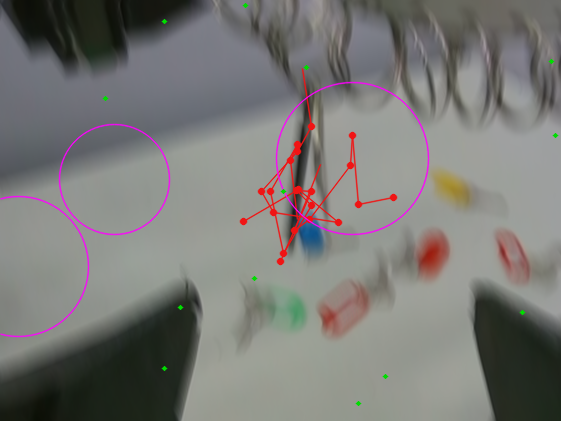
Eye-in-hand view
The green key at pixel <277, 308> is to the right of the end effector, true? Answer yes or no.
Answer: No.
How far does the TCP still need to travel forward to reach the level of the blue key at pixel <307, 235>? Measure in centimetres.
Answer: In the pointing direction, the distance still to close between the jaws and the blue key at pixel <307, 235> is 22.5cm.
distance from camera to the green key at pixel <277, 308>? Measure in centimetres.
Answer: The camera's distance to the green key at pixel <277, 308> comes out to 41.8cm.
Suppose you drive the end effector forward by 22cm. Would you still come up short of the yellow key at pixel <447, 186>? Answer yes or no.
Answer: Yes.
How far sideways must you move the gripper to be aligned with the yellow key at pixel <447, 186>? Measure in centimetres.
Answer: To line the gripper up with the yellow key at pixel <447, 186>, it needs to move 11.9cm to the right.
